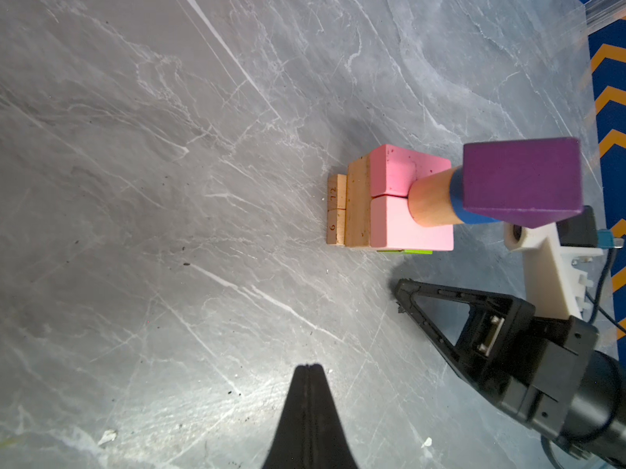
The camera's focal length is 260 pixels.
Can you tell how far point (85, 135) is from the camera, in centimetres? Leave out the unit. 14.0
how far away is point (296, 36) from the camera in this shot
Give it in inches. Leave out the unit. 8.0
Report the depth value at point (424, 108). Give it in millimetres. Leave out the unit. 267
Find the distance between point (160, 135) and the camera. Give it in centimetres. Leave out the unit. 15.7
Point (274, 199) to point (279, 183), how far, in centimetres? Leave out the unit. 1.2
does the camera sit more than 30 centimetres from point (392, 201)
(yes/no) No
